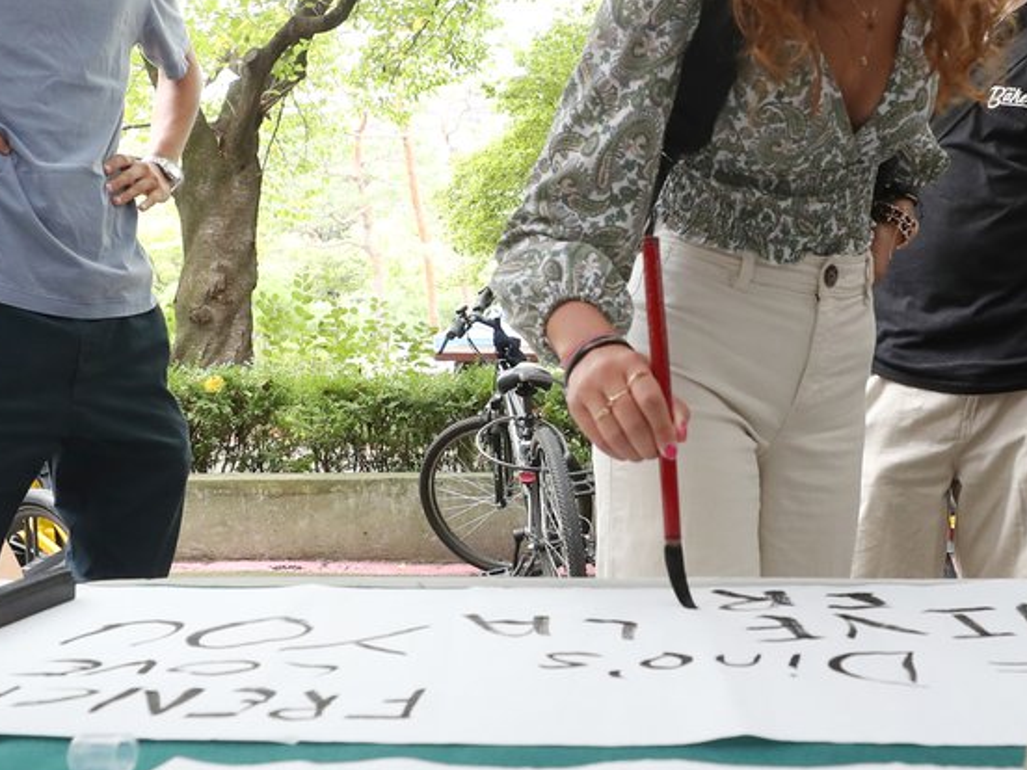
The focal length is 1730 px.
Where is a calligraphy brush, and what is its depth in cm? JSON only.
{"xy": [666, 449], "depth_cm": 125.0}
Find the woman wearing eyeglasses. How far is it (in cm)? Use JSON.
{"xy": [815, 84], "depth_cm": 146.5}
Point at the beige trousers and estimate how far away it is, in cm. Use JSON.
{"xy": [750, 421], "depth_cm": 155.4}
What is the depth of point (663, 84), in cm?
141.1
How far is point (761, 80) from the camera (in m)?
1.442
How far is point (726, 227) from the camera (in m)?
1.528
